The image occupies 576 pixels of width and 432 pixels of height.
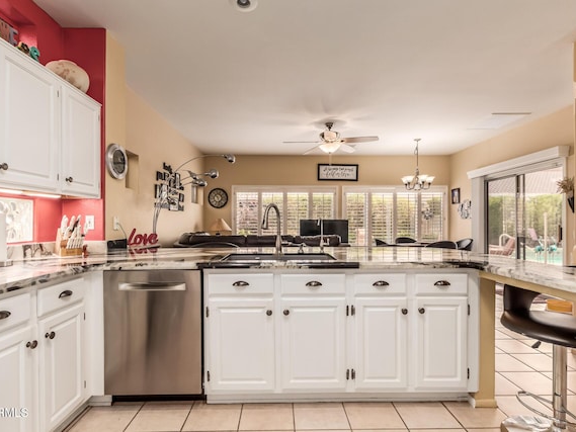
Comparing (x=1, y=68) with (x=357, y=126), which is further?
(x=357, y=126)

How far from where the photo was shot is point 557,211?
5.23 m

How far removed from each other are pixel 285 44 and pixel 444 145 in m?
5.41

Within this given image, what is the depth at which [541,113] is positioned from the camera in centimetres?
521

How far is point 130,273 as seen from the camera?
2200mm

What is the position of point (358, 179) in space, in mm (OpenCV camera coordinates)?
(1681, -867, 8562)

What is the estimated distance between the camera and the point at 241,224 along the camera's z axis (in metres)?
8.42

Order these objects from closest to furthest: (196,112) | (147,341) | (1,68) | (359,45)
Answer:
(1,68) → (147,341) → (359,45) → (196,112)

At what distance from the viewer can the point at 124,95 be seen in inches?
123

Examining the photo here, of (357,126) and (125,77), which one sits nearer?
(125,77)

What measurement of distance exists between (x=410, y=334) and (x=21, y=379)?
6.72ft

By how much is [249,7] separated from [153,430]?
2769mm

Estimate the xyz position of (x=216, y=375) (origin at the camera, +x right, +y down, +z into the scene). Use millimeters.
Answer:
(-447, 993, 2215)

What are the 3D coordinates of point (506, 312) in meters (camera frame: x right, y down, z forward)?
(1.14, 0.50, 1.89)

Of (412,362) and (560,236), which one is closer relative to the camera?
(412,362)

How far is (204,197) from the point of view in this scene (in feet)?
27.2

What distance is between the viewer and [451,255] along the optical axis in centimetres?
265

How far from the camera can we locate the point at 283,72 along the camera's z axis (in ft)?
12.2

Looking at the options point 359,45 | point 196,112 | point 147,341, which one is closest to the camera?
point 147,341

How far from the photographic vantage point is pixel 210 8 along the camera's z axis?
2582 millimetres

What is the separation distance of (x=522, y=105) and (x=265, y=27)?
12.6ft

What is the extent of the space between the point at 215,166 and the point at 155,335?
655 cm

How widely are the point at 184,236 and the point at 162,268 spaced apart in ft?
11.1
